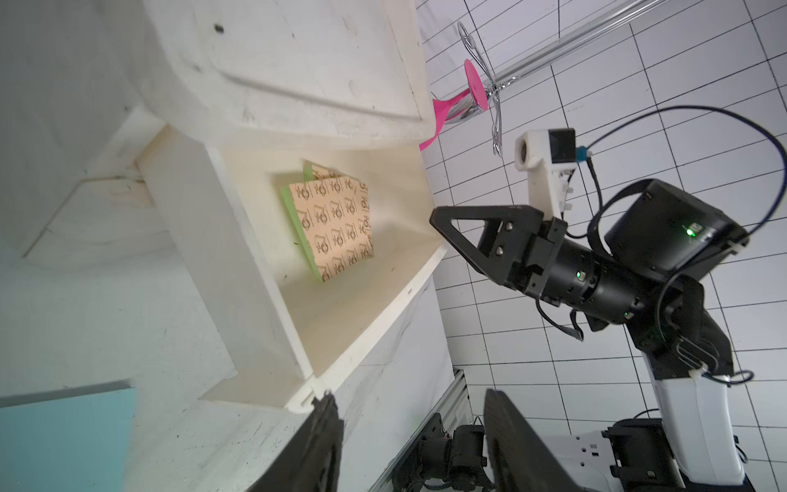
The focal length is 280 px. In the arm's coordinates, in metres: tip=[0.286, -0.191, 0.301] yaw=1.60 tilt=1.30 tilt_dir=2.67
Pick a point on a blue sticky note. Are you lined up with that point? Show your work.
Blue sticky note: at (83, 438)
Where the gripper would land, going straight down: (279, 407)
Gap right in the image ≈ -0.004 m
Gap up in the image ≈ -0.014 m
Image right, in the arm's axes = (cos(yaw), sin(yaw)) = (cos(1.60), sin(1.60)) = (-0.029, 1.000)
Image up, in the arm's axes = (-sin(yaw), cos(yaw)) = (-1.000, -0.029)
Move = gap right × image right + gap up × image up = -0.004 × (-0.029, 1.000) + (-0.014) × (-1.000, -0.029) = (0.014, -0.004) m
New position = tip + move = (0.286, -0.191) + (0.014, -0.004) = (0.300, -0.195) m
Length of the move = √(0.014² + (-0.004)²) = 0.015 m
Lined up (within 0.02 m)? 0.015 < 0.02, so yes
